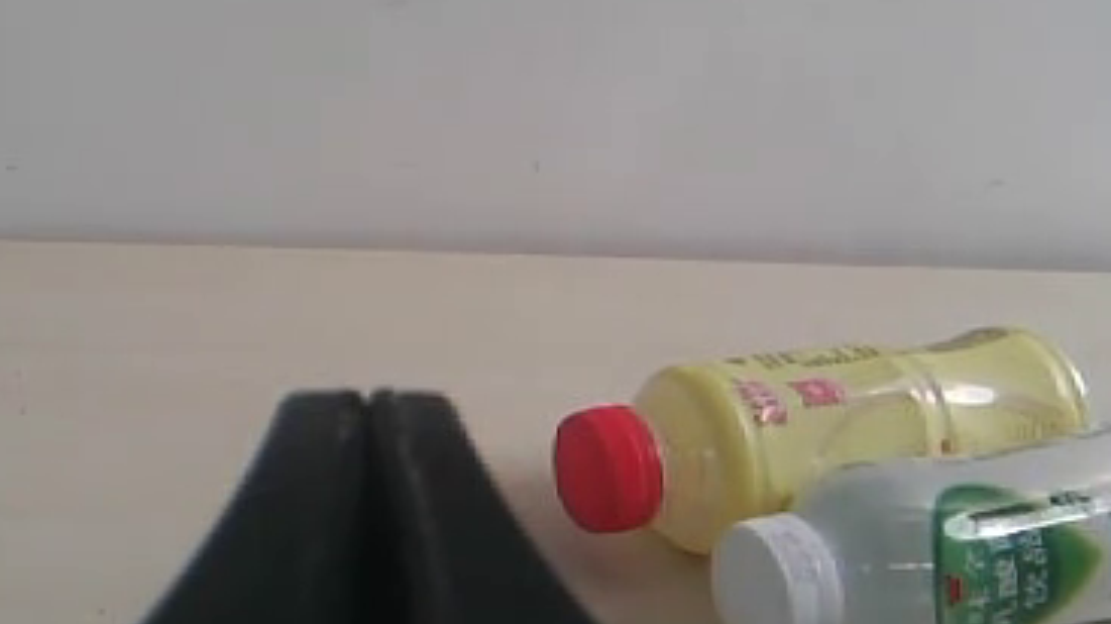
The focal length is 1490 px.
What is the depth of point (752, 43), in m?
0.732
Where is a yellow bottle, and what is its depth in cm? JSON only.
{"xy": [715, 446], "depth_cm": 48.9}
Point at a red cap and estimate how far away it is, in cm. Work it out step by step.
Location: (606, 468)
Opposite edges: (608, 407), (608, 531)
Size in the image = 531 - 407 = 124 px
True size ≈ 4.0 cm
Depth = focal length * true size / size in the image = 1490 * 4.0 / 124 = 48.1 cm
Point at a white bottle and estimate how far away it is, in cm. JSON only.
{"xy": [903, 567], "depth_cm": 43.6}
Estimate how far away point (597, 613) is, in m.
0.480
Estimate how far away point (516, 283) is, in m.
0.705
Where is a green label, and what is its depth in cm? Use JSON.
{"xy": [1012, 552], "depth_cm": 44.7}
